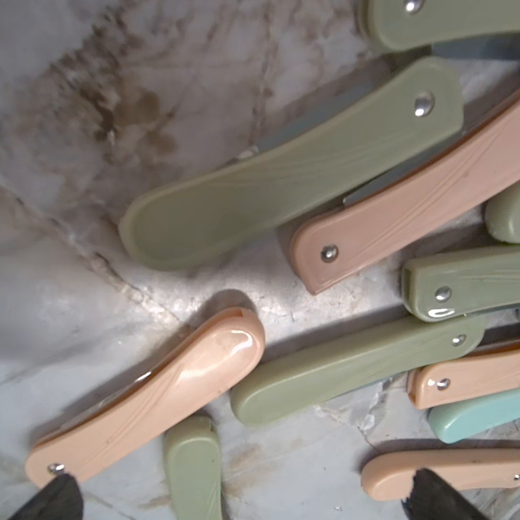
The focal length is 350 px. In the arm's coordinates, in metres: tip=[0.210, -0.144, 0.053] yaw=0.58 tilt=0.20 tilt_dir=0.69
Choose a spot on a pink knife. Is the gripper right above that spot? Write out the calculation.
Pink knife: pixel (145, 393)
Spot straight below the gripper: (225, 397)
Gap right in the image ~ -0.027 m
Gap up in the image ~ 0.006 m
Image right, in the arm's axes = (cos(yaw), sin(yaw)) = (cos(0.58), sin(0.58)) = (0.836, 0.548)
Image up, in the arm's axes = (-sin(yaw), cos(yaw)) = (-0.548, 0.836)
Move = gap right * image right + gap up * image up = -0.027 * (0.836, 0.548) + 0.006 * (-0.548, 0.836) = (-0.026, -0.010) m
New position = tip + move = (0.210, -0.144) + (-0.026, -0.010) = (0.184, -0.154) m
Length of the move = sqrt((-0.026)**2 + (-0.010)**2) = 0.028 m
Lined up (within 0.02 m)? 0.028 >= 0.02, so no
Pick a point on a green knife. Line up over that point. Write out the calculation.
Green knife: pixel (199, 501)
Spot straight below the gripper: (225, 397)
Gap right in the image ~ -0.012 m
Gap up in the image ~ -0.052 m
Image right, in the arm's axes = (cos(yaw), sin(yaw)) = (cos(0.58), sin(0.58)) = (0.836, 0.548)
Image up, in the arm's axes = (-sin(yaw), cos(yaw)) = (-0.548, 0.836)
Move = gap right * image right + gap up * image up = -0.012 * (0.836, 0.548) + (-0.052) * (-0.548, 0.836) = (0.018, -0.050) m
New position = tip + move = (0.210, -0.144) + (0.018, -0.050) = (0.228, -0.194) m
Length of the move = sqrt(0.018**2 + (-0.050)**2) = 0.053 m
Lined up before moving (within 0.02 m)? 0.053 >= 0.02, so no
